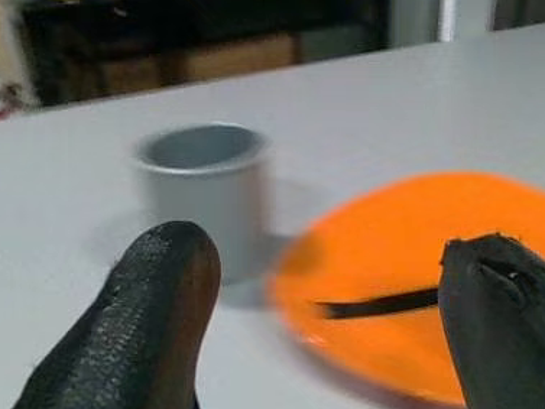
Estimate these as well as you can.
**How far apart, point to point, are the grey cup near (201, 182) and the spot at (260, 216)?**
4.7 cm

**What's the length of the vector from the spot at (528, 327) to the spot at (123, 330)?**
4.8 cm

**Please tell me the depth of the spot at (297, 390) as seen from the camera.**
28.2 cm

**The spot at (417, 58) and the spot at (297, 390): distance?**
69.7 cm

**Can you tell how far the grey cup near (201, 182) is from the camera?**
32.7 cm

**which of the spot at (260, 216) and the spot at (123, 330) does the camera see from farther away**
the spot at (260, 216)

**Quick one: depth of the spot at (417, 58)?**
87.4 cm

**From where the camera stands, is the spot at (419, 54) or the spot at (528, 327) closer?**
the spot at (528, 327)

